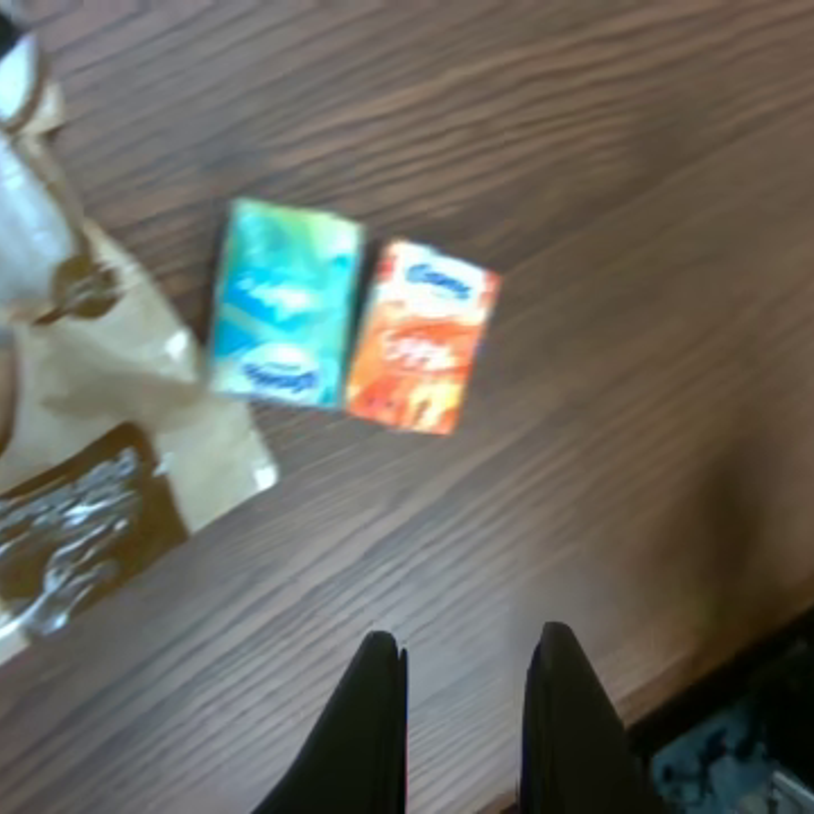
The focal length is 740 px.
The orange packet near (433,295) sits 12 inches from the camera.
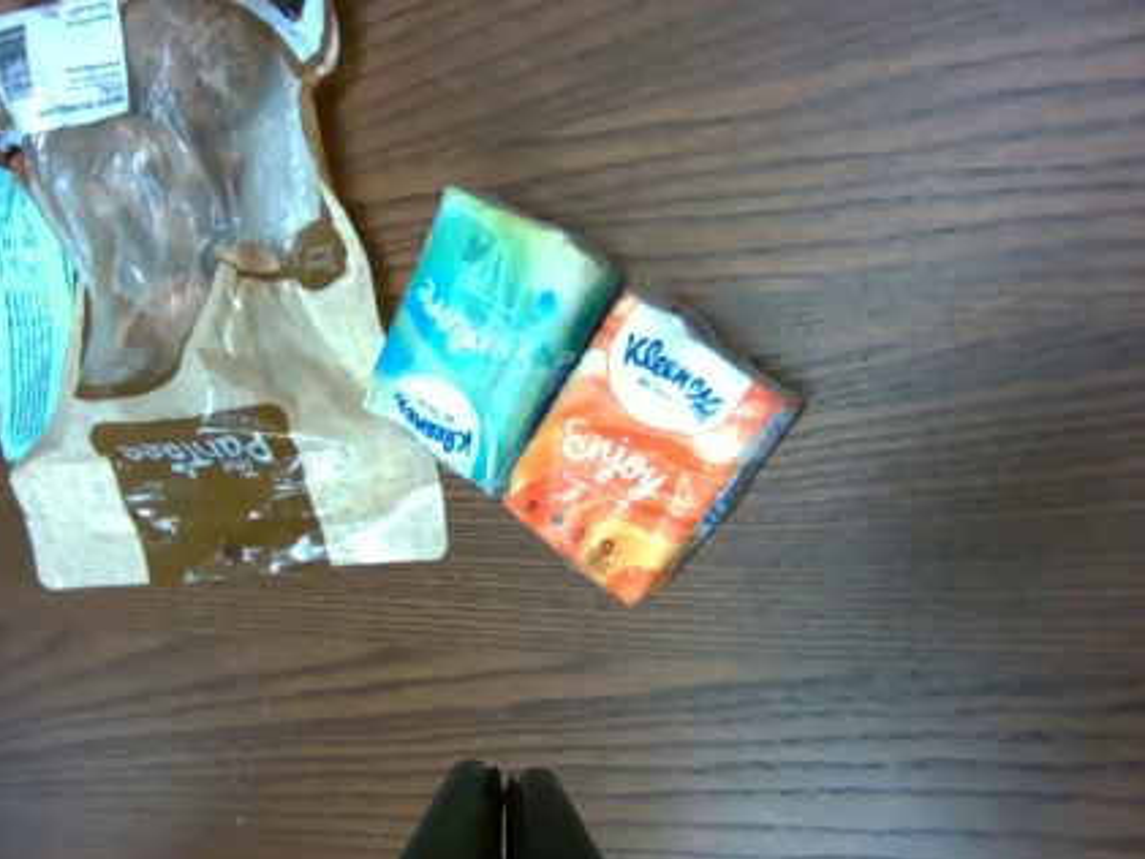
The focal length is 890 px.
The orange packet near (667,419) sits 9 inches from the camera.
